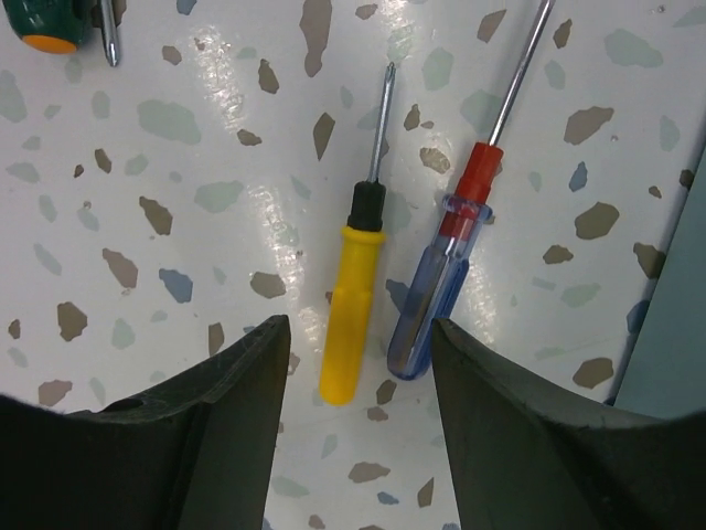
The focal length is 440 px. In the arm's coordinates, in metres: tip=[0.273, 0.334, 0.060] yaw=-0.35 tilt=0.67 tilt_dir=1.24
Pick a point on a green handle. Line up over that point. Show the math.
Green handle: at (50, 24)
Spot straight below the gripper: (359, 299)
Offset right in the image ≈ -0.109 m
Offset up in the image ≈ 0.102 m
Image right, in the arm's axes = (cos(yaw), sin(yaw)) = (cos(-0.35), sin(-0.35)) = (0.939, -0.343)
Image up, in the arm's axes = (-sin(yaw), cos(yaw)) = (0.343, 0.939)
Move = offset right × image right + offset up × image up = -0.109 × (0.939, -0.343) + 0.102 × (0.343, 0.939) = (-0.067, 0.133) m
New position = tip + move = (0.273, 0.334) + (-0.067, 0.133) = (0.206, 0.467) m
Distance to move = √((-0.067)² + 0.133²) = 0.149 m
Lined up before the move (within 0.02 m)? 0.149 ≥ 0.02, so no
